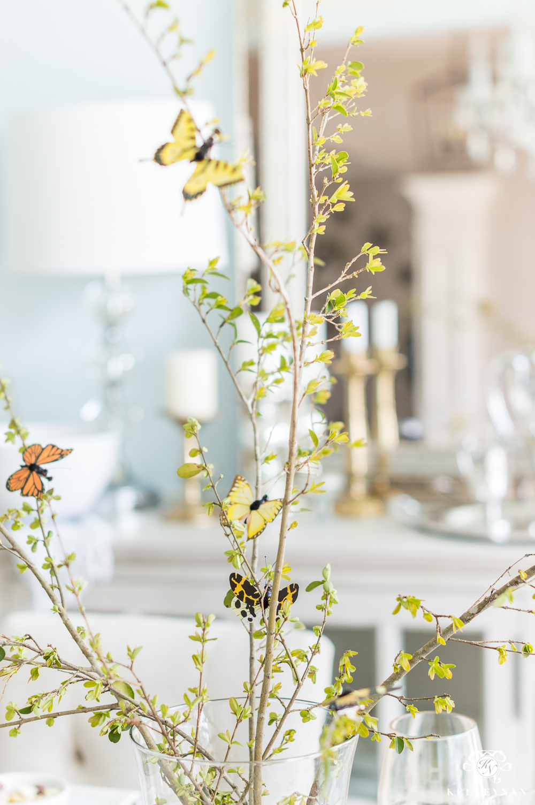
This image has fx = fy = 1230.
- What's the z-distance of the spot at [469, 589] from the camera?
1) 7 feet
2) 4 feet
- 1) 7 feet
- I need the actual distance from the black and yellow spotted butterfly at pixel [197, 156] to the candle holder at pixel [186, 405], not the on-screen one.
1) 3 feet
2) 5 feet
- 2) 5 feet
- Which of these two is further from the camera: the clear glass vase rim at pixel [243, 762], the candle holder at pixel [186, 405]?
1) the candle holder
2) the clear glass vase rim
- 1) the candle holder
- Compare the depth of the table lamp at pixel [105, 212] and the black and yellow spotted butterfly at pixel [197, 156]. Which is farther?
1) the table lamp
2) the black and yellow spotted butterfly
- 1) the table lamp
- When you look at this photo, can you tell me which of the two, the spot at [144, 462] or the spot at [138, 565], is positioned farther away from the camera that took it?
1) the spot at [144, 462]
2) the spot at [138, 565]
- 1) the spot at [144, 462]
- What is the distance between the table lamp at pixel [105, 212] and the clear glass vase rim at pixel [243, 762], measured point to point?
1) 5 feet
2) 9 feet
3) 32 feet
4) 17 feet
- 1) 5 feet
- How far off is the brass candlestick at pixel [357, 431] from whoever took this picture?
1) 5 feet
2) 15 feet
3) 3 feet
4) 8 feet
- 4) 8 feet
